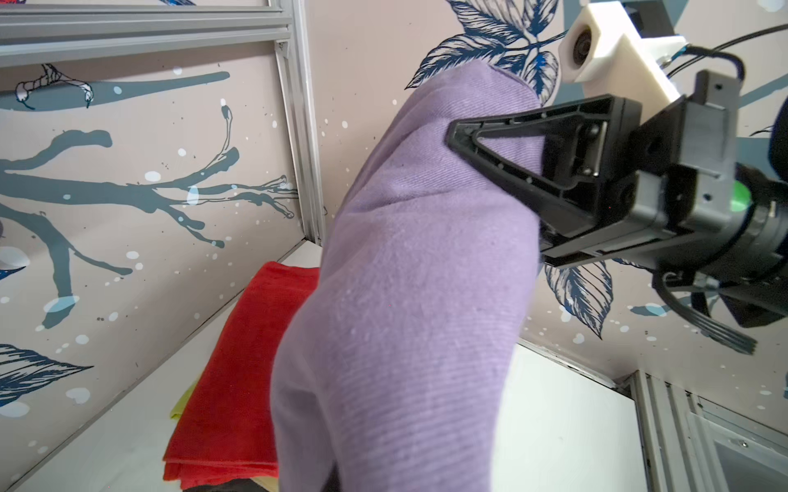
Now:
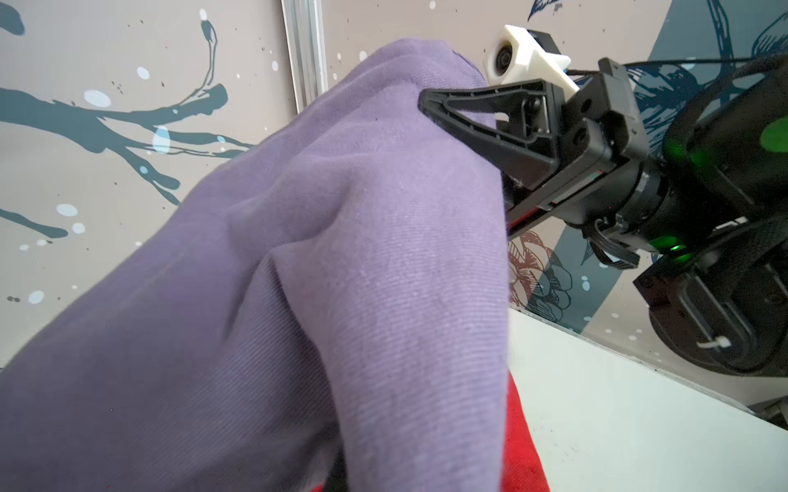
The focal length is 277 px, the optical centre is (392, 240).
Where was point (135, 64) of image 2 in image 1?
[176, 146]
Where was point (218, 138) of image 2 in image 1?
[232, 186]
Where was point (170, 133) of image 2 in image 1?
[199, 189]
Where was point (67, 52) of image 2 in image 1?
[136, 150]
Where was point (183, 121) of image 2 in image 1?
[207, 179]
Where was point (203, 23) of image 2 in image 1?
[223, 108]
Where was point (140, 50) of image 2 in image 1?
[180, 137]
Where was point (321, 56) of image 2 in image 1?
[312, 118]
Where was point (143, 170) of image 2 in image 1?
[180, 219]
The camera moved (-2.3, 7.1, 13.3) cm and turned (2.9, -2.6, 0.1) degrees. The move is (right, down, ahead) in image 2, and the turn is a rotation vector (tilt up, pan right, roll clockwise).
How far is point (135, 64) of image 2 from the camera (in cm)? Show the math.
Same point in image 1: (176, 146)
Lens distortion: small, but non-square pixels can throw off triangulation
Estimated depth: about 30.0 cm
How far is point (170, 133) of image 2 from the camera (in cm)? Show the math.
Same point in image 1: (199, 189)
Lens distortion: small
With the camera's turn undone = (199, 189) rotated by (-2.9, 2.6, -0.1) degrees = (218, 205)
Parallax in y = 205 - 133 = 72 px
Pixels from centre = 205 - 240 = -35 px
Depth = (focal length * move down - pixels from centre * move ahead) / parallax = (277 * 7.1 - (-35) * 13.3) / 72 = (1966.7 - (-465.5)) / 72 = 2432.2 / 72 = 33.8 cm
